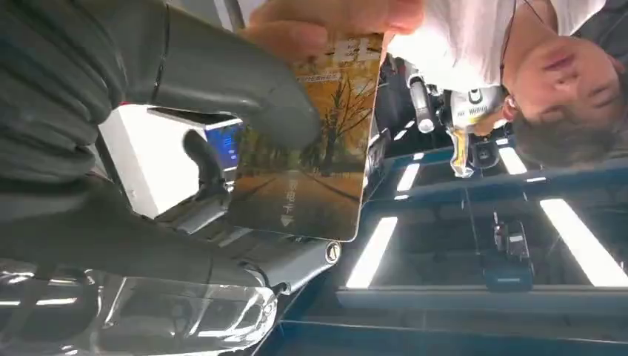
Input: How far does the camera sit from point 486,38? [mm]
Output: Looking through the camera, point 486,38 is about 712 mm away.
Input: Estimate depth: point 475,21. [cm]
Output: In this image, the depth of point 475,21 is roughly 68.9 cm.
